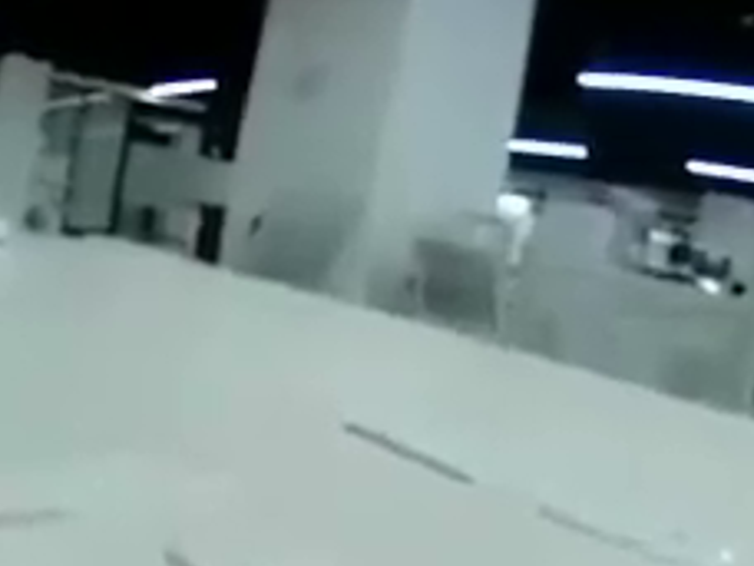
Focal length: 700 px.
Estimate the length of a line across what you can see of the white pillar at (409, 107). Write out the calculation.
Actual span ≈ 141.2 cm
Edge pixels: (251, 76), (510, 128)
Span in pixels = √((510 - 251)² + (128 - 76)²) = 264 px
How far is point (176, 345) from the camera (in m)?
0.634
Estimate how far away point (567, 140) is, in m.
4.858
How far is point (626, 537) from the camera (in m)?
0.373
